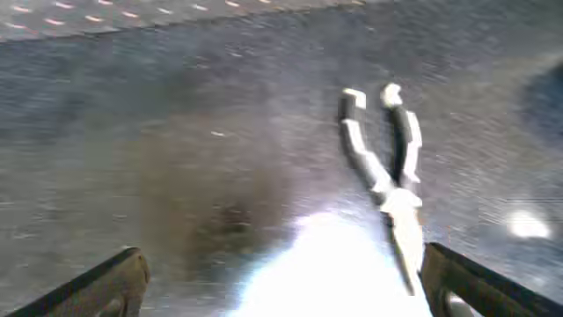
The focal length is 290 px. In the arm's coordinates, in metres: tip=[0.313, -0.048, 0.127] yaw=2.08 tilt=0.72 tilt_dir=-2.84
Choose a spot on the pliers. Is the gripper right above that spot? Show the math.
Pliers: pixel (399, 202)
Spot straight below the gripper: (256, 243)
Error right in the picture ≈ 0.111 m
Error up in the picture ≈ 0.035 m
Picture right, in the arm's axes = (cos(yaw), sin(yaw)) = (cos(2.08), sin(2.08)) = (-0.487, 0.873)
Picture up, in the arm's axes = (-sin(yaw), cos(yaw)) = (-0.873, -0.487)
Move = error right * picture right + error up * picture up = 0.111 * (-0.487, 0.873) + 0.035 * (-0.873, -0.487) = (-0.085, 0.080) m
New position = tip + move = (0.313, -0.048) + (-0.085, 0.080) = (0.228, 0.032) m
Distance to move = sqrt((-0.085)^2 + 0.080^2) = 0.117 m
Lined up (within 0.02 m)? 0.117 >= 0.02, so no
